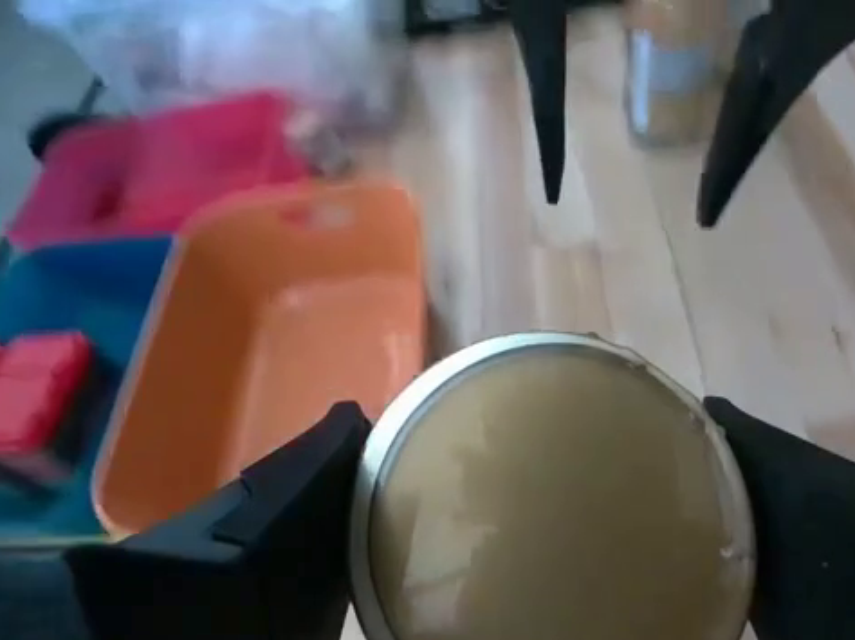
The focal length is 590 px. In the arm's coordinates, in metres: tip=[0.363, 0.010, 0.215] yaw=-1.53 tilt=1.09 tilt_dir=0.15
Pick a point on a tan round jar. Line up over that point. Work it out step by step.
Tan round jar: at (552, 487)
Where the gripper would land: (530, 431)
Error right in the picture ≈ 0.004 m
Error up in the picture ≈ -0.018 m
Picture right, in the arm's axes = (cos(yaw), sin(yaw)) = (cos(-1.53), sin(-1.53)) = (0.041, -0.999)
Picture up, in the arm's axes = (-sin(yaw), cos(yaw)) = (0.999, 0.041)
Move = error right × picture right + error up × picture up = 0.004 × (0.041, -0.999) + (-0.018) × (0.999, 0.041) = (-0.018, -0.005) m
Goal = tip + move = (0.363, 0.010) + (-0.018, -0.005) = (0.345, 0.005) m
Distance to move = √((-0.018)² + (-0.005)²) = 0.019 m
Lined up already (within 0.02 m)? 0.019 < 0.02, so yes
